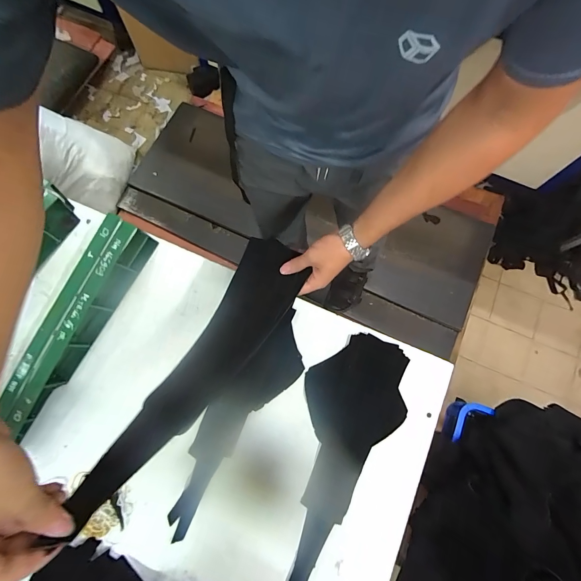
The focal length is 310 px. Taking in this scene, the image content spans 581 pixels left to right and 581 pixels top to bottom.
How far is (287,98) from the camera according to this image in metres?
0.39

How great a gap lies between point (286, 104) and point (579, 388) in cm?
170.7

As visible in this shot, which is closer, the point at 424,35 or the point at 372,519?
the point at 424,35

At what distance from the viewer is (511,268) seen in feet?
4.84

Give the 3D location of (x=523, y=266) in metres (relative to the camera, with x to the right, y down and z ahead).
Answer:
(1.099, -0.113, 1.482)

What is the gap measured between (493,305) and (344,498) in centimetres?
124.7

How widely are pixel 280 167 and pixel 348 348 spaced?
0.38 metres

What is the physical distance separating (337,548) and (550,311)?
1.46 m

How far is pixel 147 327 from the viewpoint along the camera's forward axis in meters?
0.68

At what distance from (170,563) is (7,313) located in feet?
1.85

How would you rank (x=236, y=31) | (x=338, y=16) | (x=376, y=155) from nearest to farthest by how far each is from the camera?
(x=338, y=16), (x=236, y=31), (x=376, y=155)

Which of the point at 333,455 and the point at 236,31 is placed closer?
the point at 236,31

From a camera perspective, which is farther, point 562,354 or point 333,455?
point 562,354

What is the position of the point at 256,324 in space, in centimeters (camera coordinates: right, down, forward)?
(-5.4, 5.4, 50.5)

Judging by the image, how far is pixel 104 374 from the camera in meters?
0.65

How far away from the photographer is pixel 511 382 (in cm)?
132.5

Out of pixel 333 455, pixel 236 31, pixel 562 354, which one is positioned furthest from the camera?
pixel 562 354

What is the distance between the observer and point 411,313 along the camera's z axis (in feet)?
4.34

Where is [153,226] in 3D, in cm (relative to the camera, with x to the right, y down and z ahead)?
(-60.7, -28.4, 139.3)

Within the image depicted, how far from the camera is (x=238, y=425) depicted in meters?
0.64

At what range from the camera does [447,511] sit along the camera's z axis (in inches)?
32.08

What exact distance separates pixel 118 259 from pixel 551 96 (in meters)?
0.68

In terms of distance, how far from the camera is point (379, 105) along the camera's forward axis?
0.33 meters
